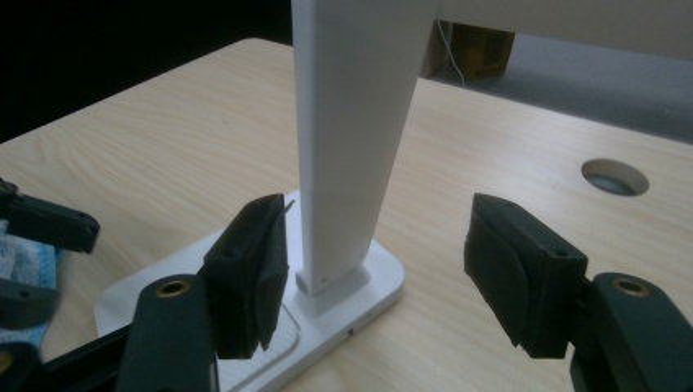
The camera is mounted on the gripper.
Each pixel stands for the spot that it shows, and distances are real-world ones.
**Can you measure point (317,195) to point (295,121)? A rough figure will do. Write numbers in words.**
eleven inches

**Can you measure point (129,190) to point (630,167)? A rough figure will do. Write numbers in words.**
seventeen inches

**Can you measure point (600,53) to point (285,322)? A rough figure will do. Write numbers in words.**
ninety-four inches

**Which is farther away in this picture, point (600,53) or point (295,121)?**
point (600,53)

